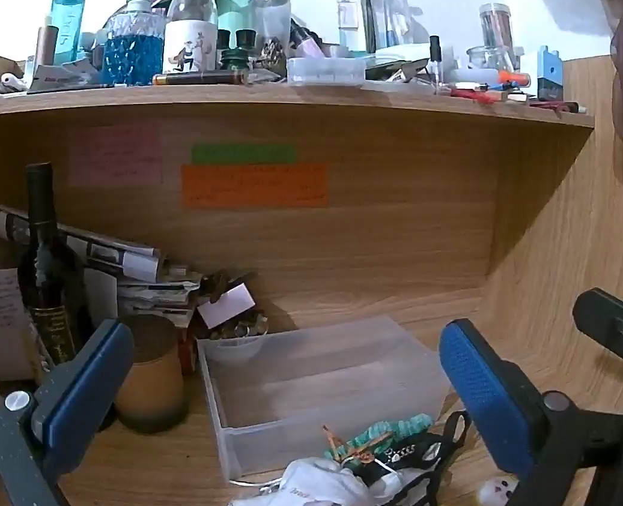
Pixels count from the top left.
Q1. The spot at (x=135, y=150) is how far from the camera? Roughly is fine.
A1. 45 cm

Q2. I want the one farther from the camera, the spot at (x=442, y=229) or the spot at (x=38, y=341).
A2. The spot at (x=442, y=229)

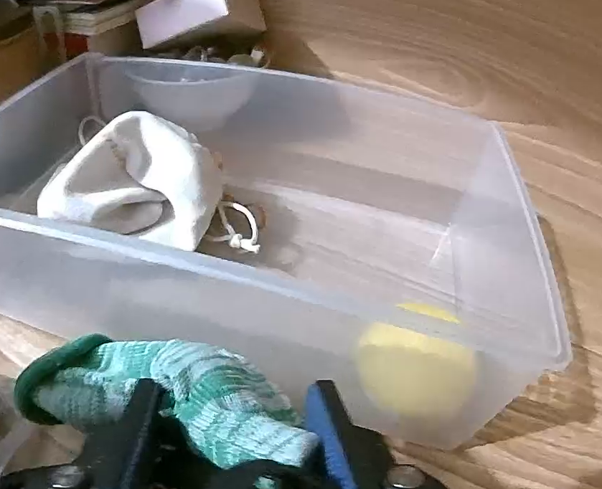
Q3. The spot at (x=497, y=429) is how far from the camera? Roughly is fine.
A3. 17 cm

Q4. I want the one farther from the camera, the spot at (x=202, y=467) or the spot at (x=115, y=83).
A4. The spot at (x=115, y=83)

